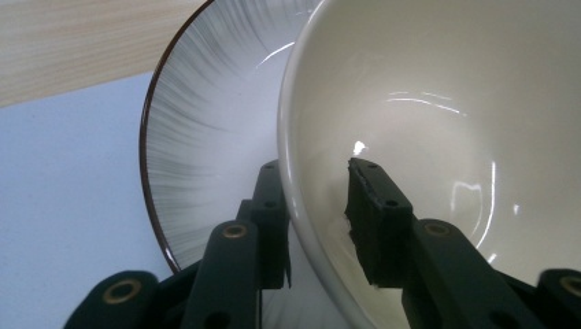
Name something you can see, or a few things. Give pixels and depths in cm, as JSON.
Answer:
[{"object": "grey-streaked plate", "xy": [206, 103], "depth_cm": 12.3}, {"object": "cream bowl", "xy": [424, 103], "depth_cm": 12.1}]

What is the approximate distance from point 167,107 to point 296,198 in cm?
6.5

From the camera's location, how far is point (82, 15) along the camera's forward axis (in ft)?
0.567

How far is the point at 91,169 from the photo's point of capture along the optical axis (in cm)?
12.4

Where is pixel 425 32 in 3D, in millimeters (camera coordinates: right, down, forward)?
(48, -47, 105)

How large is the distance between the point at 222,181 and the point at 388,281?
7.4 cm

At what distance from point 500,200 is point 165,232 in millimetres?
119

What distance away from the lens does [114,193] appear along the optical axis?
12.3 centimetres

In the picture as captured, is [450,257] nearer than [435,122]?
Yes

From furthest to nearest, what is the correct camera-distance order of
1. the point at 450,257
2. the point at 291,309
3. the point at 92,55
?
the point at 92,55 → the point at 291,309 → the point at 450,257

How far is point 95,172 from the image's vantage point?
12.4cm

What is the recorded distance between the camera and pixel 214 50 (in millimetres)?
125

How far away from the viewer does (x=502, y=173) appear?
112 millimetres

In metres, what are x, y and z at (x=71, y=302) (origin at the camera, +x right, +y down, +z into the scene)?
(-0.081, 0.051, 0.109)

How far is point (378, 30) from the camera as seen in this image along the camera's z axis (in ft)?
0.335

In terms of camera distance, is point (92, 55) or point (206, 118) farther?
point (92, 55)

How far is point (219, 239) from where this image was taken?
6.5 cm

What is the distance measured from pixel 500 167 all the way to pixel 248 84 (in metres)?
0.108
